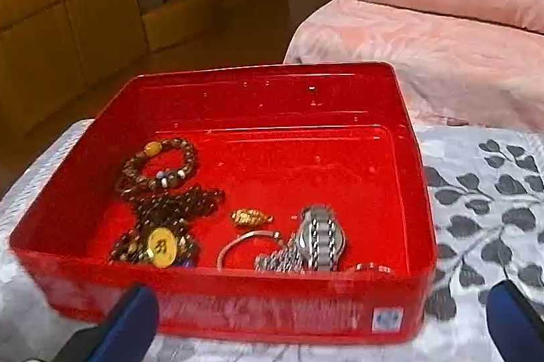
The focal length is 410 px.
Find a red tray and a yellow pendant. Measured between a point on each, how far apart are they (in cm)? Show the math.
Red tray: pixel (286, 139), depth ≈ 37.7 cm
Yellow pendant: pixel (245, 217), depth ≈ 28.9 cm
Offset across the image ≈ 6.7 cm
Depth offset = 37.7 - 28.9 = 8.8 cm
Straight-line distance = sqrt(offset across the image^2 + depth offset^2) = sqrt(6.7^2 + 8.8^2) = 11.1 cm
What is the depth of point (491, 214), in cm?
28.9
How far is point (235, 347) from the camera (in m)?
0.217
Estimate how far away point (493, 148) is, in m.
0.352
